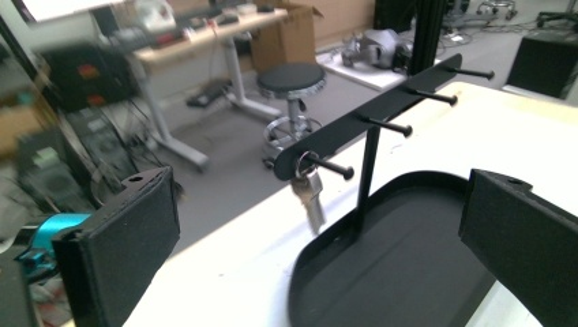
The depth of the black rack near (371, 113) is 24.4 cm.
The camera sees the key near (310, 190) at a depth of 22.0 cm.
The distance between the lens and the spot at pixel (485, 273) is 31.6 cm.
The offset in depth of the spot at pixel (232, 176) relative to the spot at pixel (157, 49) is 39.0 cm.
